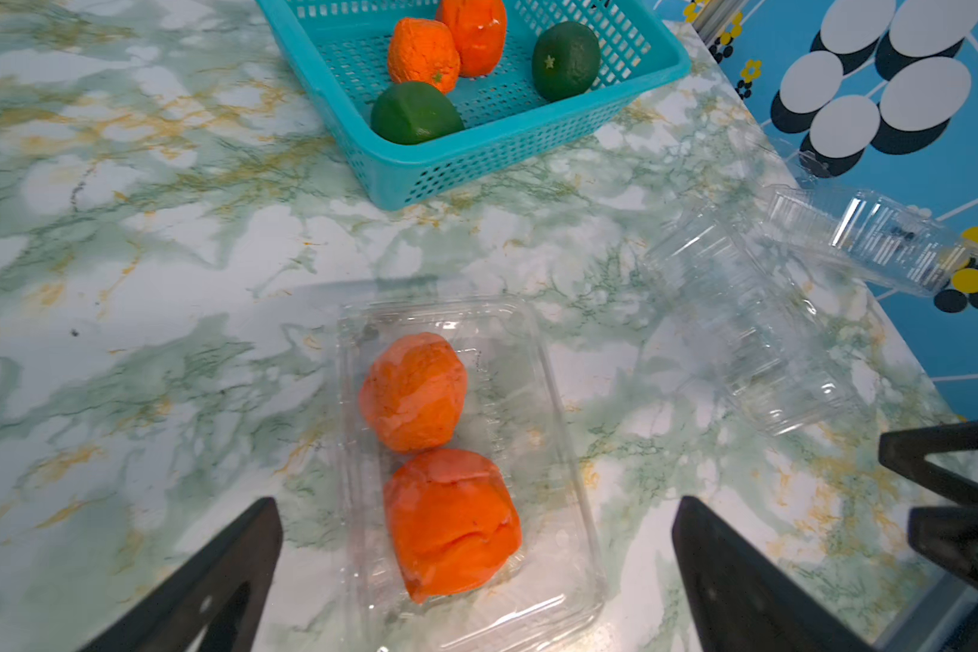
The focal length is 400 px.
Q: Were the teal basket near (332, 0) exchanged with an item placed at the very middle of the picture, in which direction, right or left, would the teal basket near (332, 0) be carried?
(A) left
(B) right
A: (B) right
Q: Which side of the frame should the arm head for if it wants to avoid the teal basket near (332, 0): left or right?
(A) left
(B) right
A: (B) right
